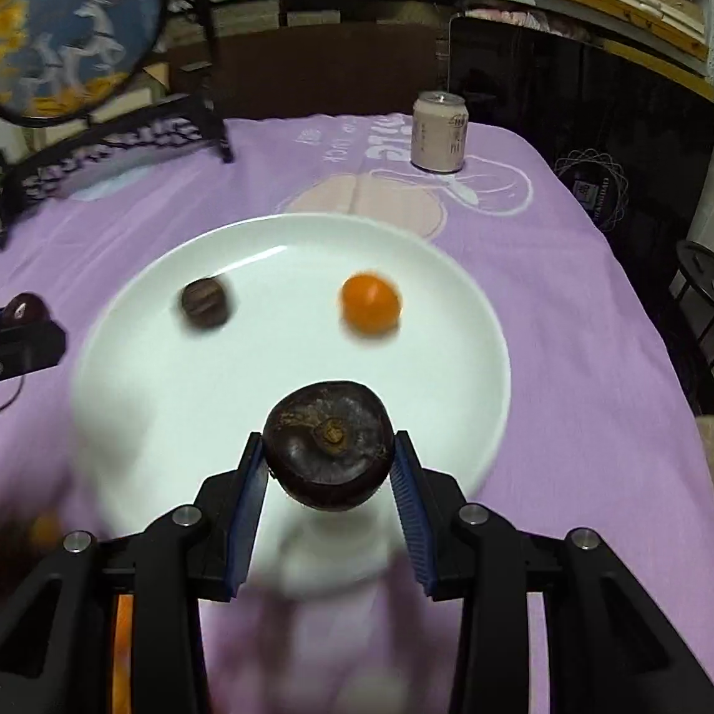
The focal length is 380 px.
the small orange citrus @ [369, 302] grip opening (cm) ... 4
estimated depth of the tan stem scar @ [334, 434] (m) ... 0.11
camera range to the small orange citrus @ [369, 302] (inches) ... 9
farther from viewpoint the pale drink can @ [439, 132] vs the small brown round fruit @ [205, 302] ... pale drink can
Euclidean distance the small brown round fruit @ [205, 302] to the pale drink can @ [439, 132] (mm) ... 313
